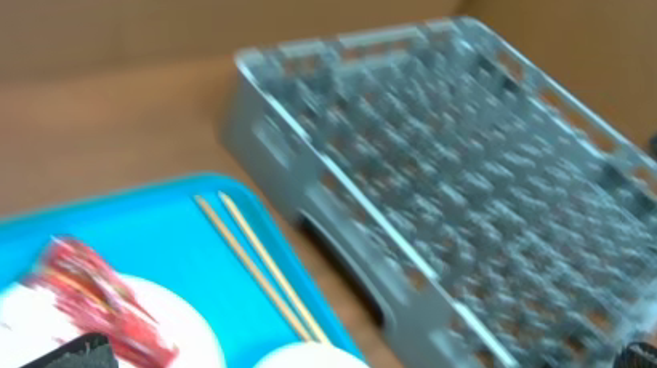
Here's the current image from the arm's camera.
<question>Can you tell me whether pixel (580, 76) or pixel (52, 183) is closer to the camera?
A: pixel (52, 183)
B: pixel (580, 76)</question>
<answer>A</answer>
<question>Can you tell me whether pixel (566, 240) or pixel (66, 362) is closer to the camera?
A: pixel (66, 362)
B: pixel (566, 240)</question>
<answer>A</answer>
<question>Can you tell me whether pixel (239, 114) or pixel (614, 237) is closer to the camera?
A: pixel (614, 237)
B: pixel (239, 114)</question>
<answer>B</answer>
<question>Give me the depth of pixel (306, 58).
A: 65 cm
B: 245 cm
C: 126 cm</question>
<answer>A</answer>
